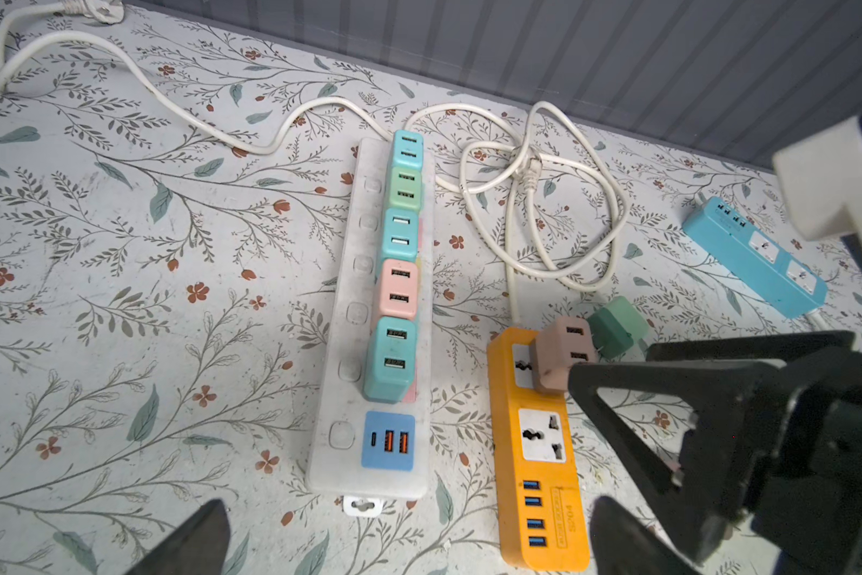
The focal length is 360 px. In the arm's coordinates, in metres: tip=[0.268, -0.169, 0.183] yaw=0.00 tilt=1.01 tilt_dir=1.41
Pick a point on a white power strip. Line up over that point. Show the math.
White power strip: pixel (338, 474)
Where the gripper would land: (346, 526)
Offset right in the image ≈ -0.010 m
Offset up in the image ≈ 0.026 m
Image right, in the arm's axes = (cos(yaw), sin(yaw)) = (cos(0.00), sin(0.00)) = (1.000, 0.000)
Image up, in the arm's axes = (-sin(yaw), cos(yaw)) = (0.000, 1.000)
Move = offset right × image right + offset up × image up = -0.010 × (1.000, 0.000) + 0.026 × (0.000, 1.000) = (-0.010, 0.026) m
Goal = tip + move = (0.268, -0.169) + (-0.010, 0.026) = (0.258, -0.143) m
Distance to move = √((-0.010)² + 0.026²) = 0.028 m
Already lined up (within 0.02 m)? 0.028 ≥ 0.02, so no
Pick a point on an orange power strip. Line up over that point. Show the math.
Orange power strip: pixel (543, 535)
Where the gripper would land: (346, 526)
Offset right in the image ≈ 0.125 m
Offset up in the image ≈ -0.006 m
Image right, in the arm's axes = (cos(yaw), sin(yaw)) = (cos(0.00), sin(0.00)) = (1.000, 0.000)
Image up, in the arm's axes = (-sin(yaw), cos(yaw)) = (0.000, 1.000)
Move = offset right × image right + offset up × image up = 0.125 × (1.000, 0.000) + (-0.006) × (0.000, 1.000) = (0.125, -0.006) m
Goal = tip + move = (0.268, -0.169) + (0.125, -0.006) = (0.393, -0.175) m
Distance to move = √(0.125² + (-0.006)²) = 0.125 m
Already lined up (within 0.02 m)? 0.125 ≥ 0.02, so no
